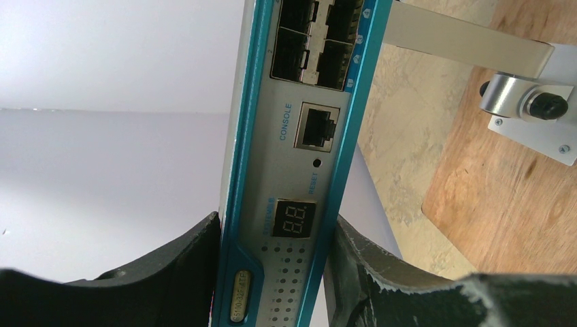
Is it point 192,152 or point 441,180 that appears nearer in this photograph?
point 441,180

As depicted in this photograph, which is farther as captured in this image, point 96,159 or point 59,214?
point 96,159

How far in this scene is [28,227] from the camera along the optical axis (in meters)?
0.505

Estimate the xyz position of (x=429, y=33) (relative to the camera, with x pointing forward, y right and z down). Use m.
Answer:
(0.220, 0.104, -0.101)

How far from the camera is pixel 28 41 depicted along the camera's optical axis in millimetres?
539

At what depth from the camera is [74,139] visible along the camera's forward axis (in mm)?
621

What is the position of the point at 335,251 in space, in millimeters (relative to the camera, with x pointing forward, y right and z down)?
(118, 17, 35)

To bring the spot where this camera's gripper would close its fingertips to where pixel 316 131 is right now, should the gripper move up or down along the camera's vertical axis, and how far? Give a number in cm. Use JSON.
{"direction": "up", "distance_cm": 3.6}

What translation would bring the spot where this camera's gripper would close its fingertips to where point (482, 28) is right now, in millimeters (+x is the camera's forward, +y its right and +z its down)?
(77, 156, -132)

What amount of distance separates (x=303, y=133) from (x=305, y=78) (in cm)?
1.8

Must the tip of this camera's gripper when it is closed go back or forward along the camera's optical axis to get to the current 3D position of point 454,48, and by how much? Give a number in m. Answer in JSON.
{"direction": "forward", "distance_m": 0.080}

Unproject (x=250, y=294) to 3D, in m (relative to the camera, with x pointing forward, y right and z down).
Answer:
(0.117, -0.017, 0.052)

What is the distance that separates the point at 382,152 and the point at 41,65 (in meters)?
0.711

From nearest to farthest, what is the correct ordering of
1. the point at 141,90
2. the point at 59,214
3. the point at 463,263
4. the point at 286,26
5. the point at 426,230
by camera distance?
the point at 286,26
the point at 463,263
the point at 426,230
the point at 59,214
the point at 141,90

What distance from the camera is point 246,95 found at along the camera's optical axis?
3.60 inches

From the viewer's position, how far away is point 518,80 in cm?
25.2

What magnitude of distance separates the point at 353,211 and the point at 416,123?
0.743ft

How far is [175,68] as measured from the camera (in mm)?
615

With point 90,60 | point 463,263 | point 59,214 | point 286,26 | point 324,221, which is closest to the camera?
point 286,26

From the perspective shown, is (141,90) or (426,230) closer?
(426,230)

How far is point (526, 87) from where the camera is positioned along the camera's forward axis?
0.833 feet

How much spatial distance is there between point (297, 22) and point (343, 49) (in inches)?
0.67

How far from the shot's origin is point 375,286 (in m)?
0.069

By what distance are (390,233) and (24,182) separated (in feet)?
2.388

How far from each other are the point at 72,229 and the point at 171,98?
0.331m

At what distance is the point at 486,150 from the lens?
359 mm

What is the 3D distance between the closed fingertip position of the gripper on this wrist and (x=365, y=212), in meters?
0.512
